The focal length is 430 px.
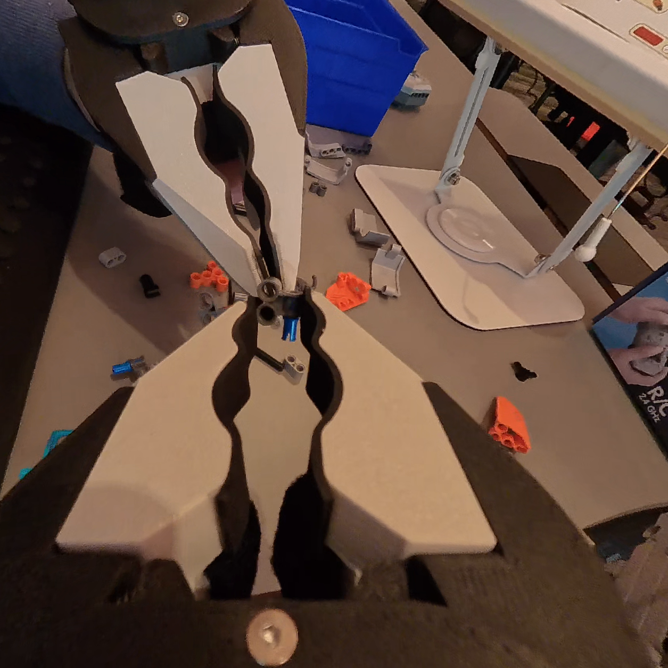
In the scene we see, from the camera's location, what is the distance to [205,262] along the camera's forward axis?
0.297 m

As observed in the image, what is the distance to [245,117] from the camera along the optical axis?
16.0cm

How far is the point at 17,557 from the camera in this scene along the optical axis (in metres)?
0.055

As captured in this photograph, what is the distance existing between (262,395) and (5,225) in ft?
0.586

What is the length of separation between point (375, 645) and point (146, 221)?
31.1 centimetres

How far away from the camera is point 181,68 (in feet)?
0.571

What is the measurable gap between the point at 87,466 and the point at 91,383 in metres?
0.165

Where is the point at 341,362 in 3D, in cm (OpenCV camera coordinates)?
(0.1, 0.7, 10.2)

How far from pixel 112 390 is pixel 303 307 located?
5.57 inches

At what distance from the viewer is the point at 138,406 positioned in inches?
3.24

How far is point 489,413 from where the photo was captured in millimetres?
309

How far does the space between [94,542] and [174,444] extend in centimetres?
2.1

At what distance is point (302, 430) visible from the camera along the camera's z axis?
0.243 m

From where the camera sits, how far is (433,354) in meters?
0.325

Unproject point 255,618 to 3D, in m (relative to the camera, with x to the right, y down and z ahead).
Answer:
(-0.010, 0.034, 0.050)

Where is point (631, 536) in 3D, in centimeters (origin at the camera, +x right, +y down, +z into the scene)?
(12.1, 8.5, 19.8)

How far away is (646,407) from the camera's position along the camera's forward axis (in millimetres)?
365
